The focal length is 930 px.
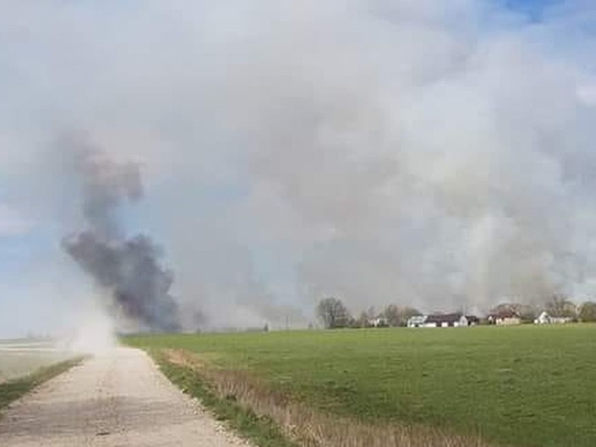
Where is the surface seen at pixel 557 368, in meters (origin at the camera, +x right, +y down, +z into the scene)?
(15.20, 8.52, 54.81)

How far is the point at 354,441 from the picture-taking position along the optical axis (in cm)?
1720

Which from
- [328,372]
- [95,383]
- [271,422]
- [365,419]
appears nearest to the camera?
[271,422]

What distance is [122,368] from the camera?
52.2m

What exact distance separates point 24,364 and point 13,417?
38.4 meters

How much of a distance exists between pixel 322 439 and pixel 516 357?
170 ft

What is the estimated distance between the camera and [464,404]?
124 feet

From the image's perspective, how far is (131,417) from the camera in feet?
79.1

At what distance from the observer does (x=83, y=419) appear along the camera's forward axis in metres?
23.7

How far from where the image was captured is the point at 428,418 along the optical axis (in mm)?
33455

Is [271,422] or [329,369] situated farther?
[329,369]

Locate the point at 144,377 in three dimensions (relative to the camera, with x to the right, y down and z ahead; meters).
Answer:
(-7.01, 7.05, 42.49)

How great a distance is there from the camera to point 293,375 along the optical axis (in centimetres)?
5383

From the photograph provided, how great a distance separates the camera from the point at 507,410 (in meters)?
35.9

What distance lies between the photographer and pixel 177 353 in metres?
76.9

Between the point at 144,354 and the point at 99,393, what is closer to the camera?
the point at 99,393

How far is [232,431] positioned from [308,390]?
2321 centimetres

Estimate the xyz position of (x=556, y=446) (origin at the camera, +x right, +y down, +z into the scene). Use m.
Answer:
(7.64, 6.59, 27.62)

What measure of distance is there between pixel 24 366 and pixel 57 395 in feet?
90.1

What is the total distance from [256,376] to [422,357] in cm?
2358

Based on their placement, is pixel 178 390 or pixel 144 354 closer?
pixel 178 390

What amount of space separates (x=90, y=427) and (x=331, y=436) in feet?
21.8

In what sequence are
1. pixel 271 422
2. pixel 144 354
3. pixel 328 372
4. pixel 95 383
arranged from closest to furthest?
1. pixel 271 422
2. pixel 95 383
3. pixel 328 372
4. pixel 144 354
